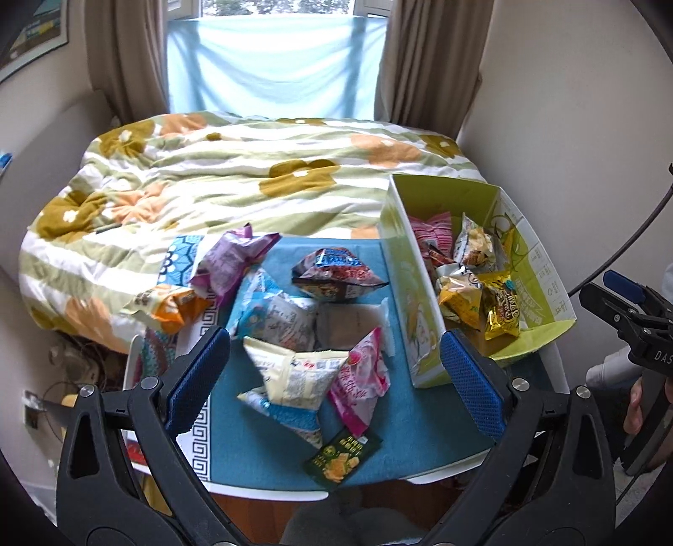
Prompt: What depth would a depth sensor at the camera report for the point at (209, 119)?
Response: 1065 millimeters

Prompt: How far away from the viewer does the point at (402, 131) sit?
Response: 1229 millimeters

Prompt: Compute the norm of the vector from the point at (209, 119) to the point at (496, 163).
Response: 1472 millimeters

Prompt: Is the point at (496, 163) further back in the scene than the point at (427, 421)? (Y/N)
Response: Y

